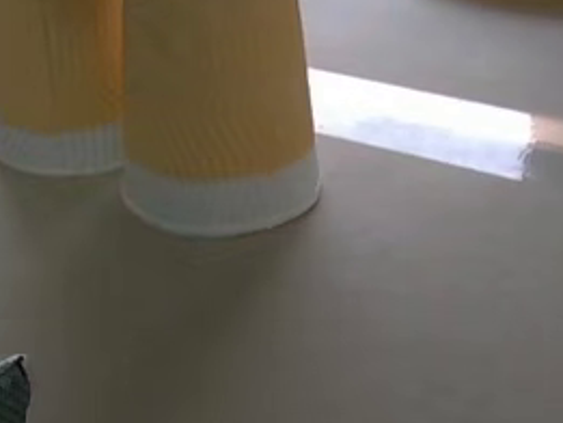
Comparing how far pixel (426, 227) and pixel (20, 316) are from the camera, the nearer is pixel (20, 316).
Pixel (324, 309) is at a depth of 0.25 meters.
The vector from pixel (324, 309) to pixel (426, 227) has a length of 0.06 meters.
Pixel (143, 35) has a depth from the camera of 0.27 meters.
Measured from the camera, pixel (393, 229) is 0.29 meters away.
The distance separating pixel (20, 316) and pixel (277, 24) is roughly 0.12 meters.
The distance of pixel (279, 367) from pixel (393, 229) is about 0.08 meters.
